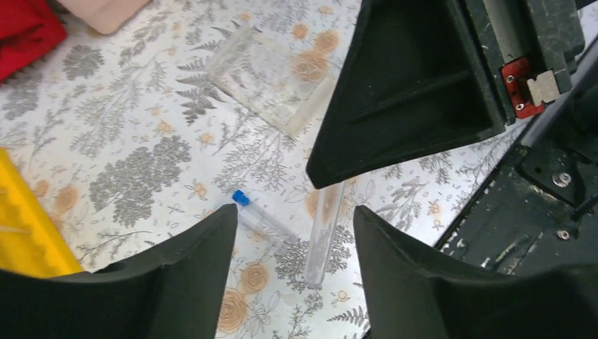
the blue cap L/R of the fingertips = left
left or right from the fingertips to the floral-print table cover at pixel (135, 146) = left
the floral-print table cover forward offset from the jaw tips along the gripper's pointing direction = 180 mm
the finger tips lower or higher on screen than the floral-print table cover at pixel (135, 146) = lower
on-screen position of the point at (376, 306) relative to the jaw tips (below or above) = below
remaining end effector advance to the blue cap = 108 mm
